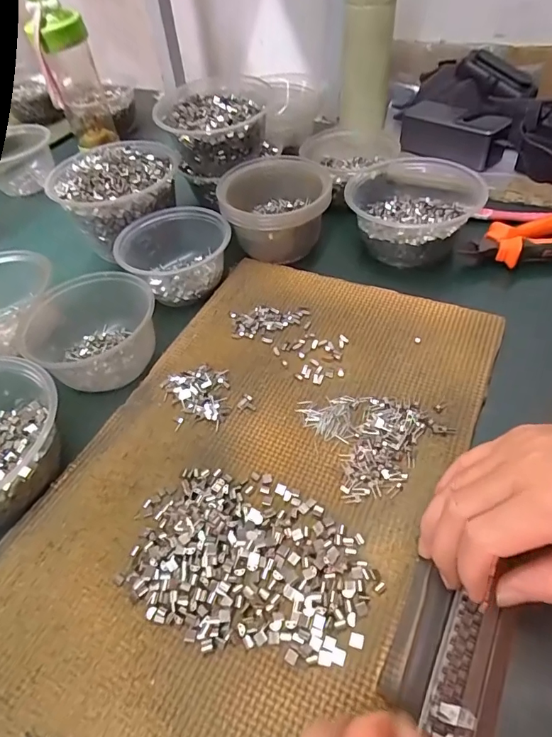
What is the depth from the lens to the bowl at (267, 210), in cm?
48.5
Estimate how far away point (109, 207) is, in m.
0.489
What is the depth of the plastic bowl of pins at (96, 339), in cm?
41.3
